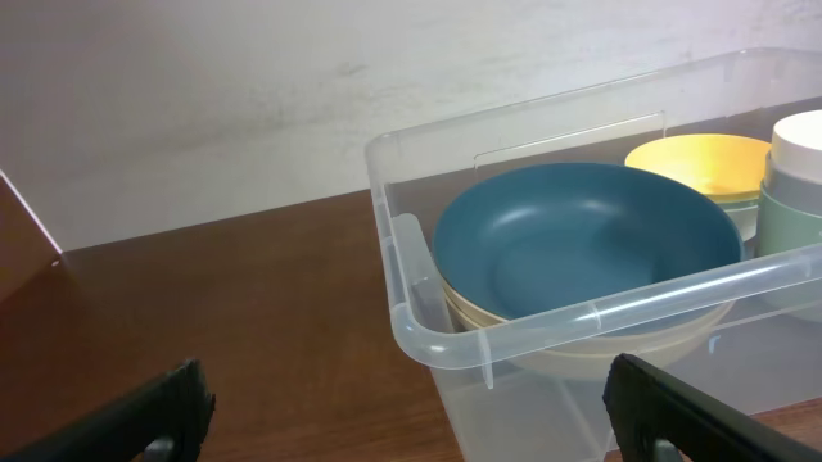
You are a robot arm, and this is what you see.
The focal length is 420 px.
Estimate the vertical offset, in the gripper's own frame, from the end-effector axis to the container @ column 527, row 415.
14.5 cm down
Please report the distance between the fingertips and the blue bowl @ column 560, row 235.
~30.9 cm
In the direction the gripper is pointing, how far off is the container @ column 527, row 415?
~11.2 cm
